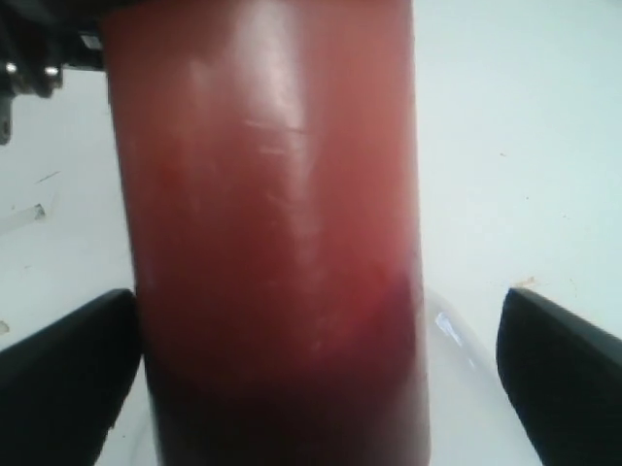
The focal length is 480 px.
Find the left/right offset of the bottle seen at (273, 242) relative to the tips of the gripper. Answer in inches. Reply in plain English.
=> 0.3 inches to the left, approximately.
In the wrist-mounted camera's picture, how far above or below the tool's aim does the bottle seen at (273, 242) appear, in inches? Reply in plain English.
=> A correction of 1.5 inches up.
